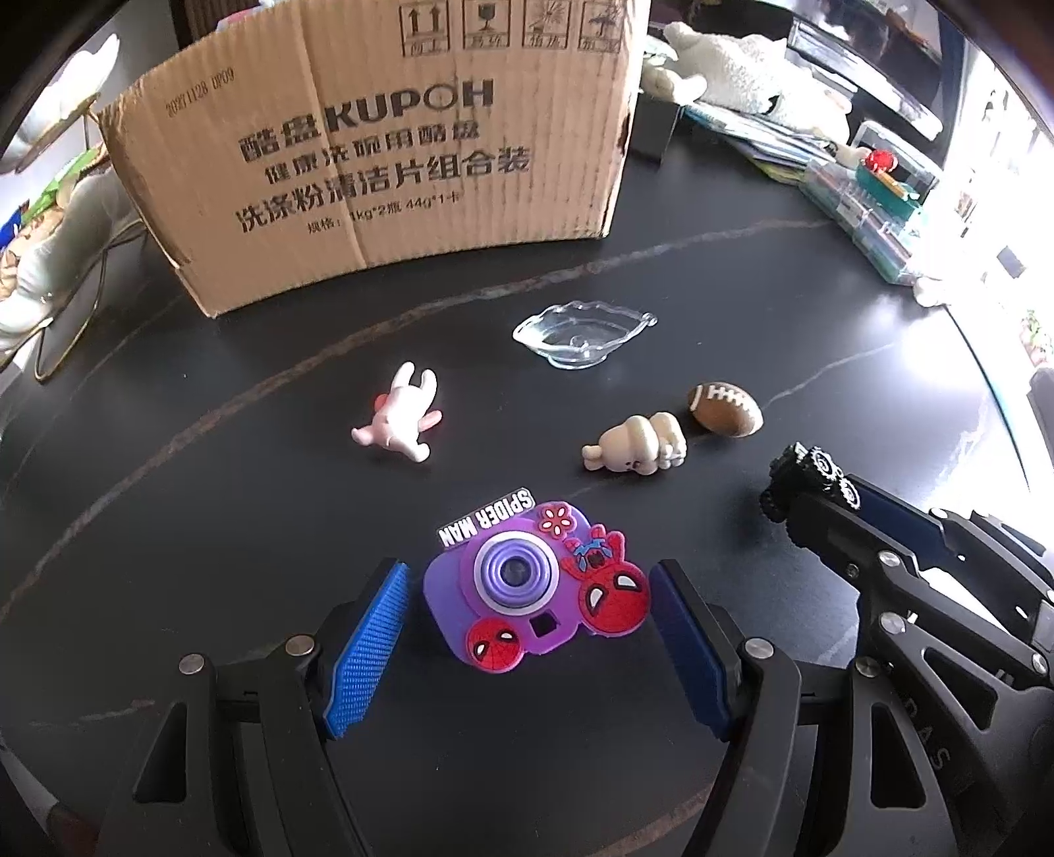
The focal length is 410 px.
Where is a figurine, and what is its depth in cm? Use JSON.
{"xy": [642, 444], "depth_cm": 13.4}
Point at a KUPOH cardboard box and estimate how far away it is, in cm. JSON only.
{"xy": [316, 141], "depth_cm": 10.9}
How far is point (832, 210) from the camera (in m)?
0.244
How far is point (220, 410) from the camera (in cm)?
15.5
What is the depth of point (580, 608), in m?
0.111
